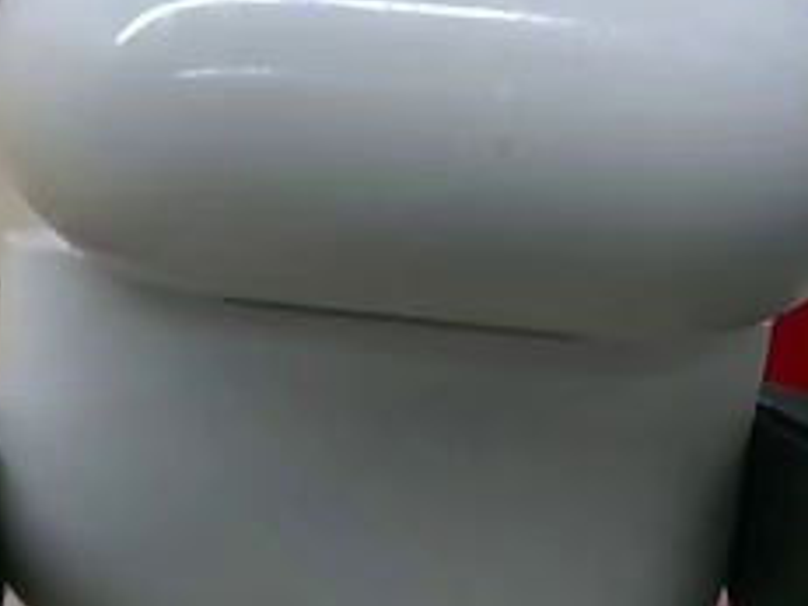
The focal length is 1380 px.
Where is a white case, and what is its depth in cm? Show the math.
Location: (414, 338)
Opposite edges: (3, 275), (760, 362)
Size in the image = √((760 − 3)² + (362 − 275)²) = 762 px
Physical size ≈ 4.8 cm
Distance from the camera = focal length × physical size ÷ size in the image = 1380 × 4.8 ÷ 762 = 8.7 cm
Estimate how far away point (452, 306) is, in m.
0.078
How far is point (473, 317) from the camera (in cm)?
7.9
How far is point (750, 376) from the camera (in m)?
0.088
